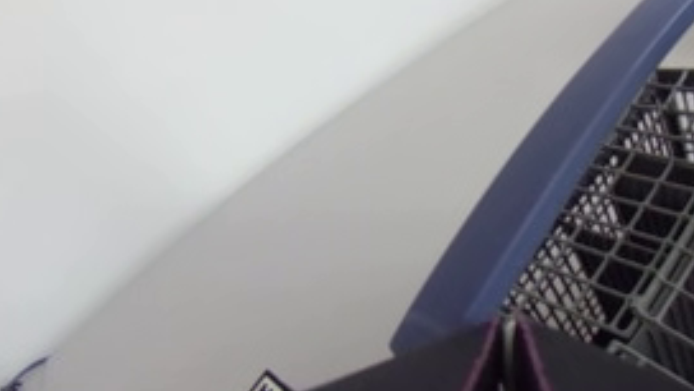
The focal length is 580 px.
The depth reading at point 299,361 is 45.4 cm.
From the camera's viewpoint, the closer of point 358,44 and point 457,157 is point 457,157.
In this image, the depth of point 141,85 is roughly 65.2 cm.
